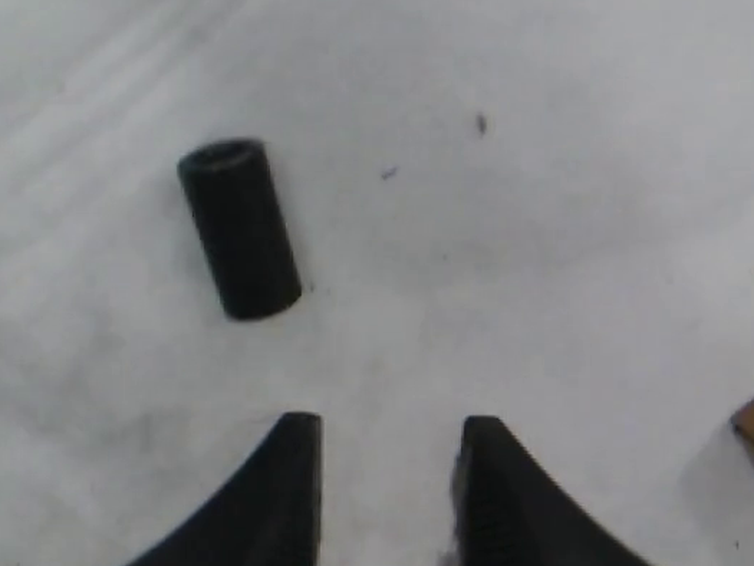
Am I right that the black sleeve @ (241, 226) is wider than 4 cm?
[A] No
[B] Yes
[A] No
How far back from the lens is the black sleeve @ (241, 226)?
[A] 31.9 cm
[B] 14.8 cm
[B] 14.8 cm
What's the end-to-end length of the black sleeve @ (241, 226)?
[A] 12.6 cm
[B] 3.9 cm
[C] 8.5 cm
[D] 5.7 cm
[B] 3.9 cm
